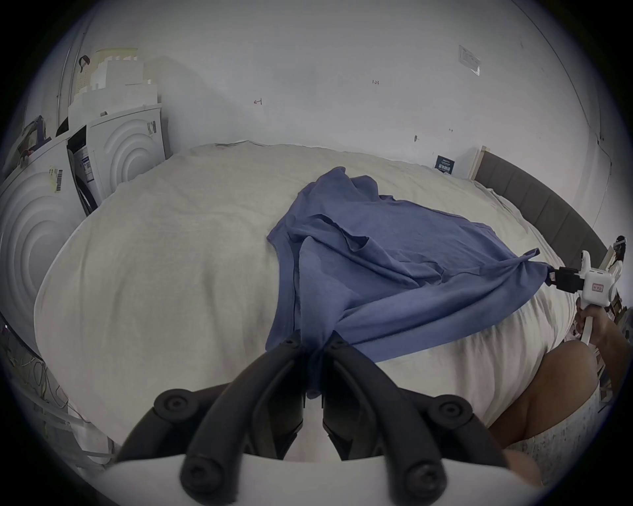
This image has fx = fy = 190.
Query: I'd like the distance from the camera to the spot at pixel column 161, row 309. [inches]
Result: Roughly 6.7 in from the viewpoint.
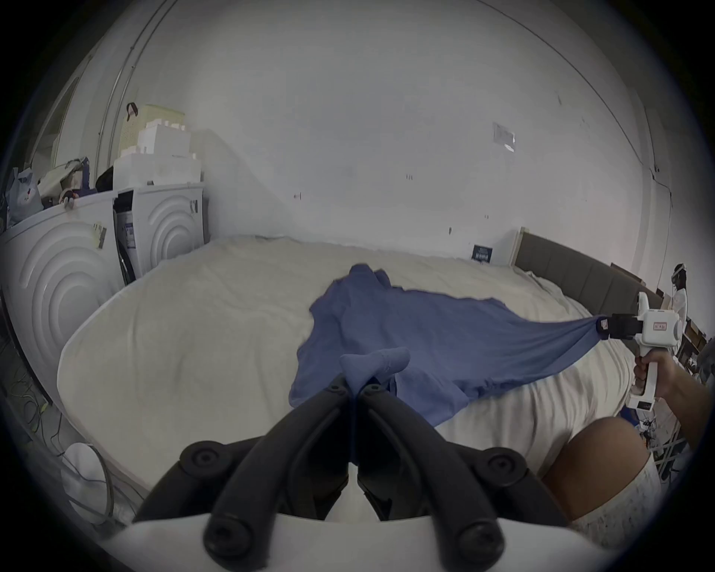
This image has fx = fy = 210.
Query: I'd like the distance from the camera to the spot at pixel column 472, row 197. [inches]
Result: Roughly 46.7 in from the viewpoint.
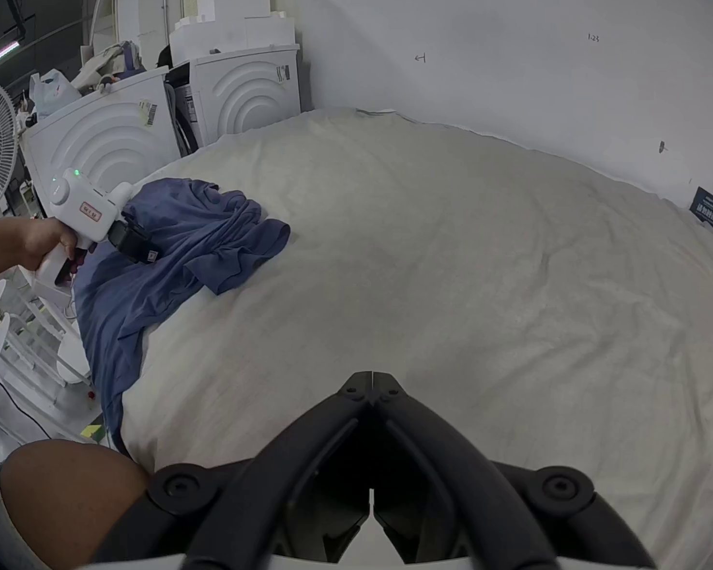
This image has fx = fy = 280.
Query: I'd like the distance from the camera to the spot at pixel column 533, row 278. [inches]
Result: Roughly 11.9 in from the viewpoint.
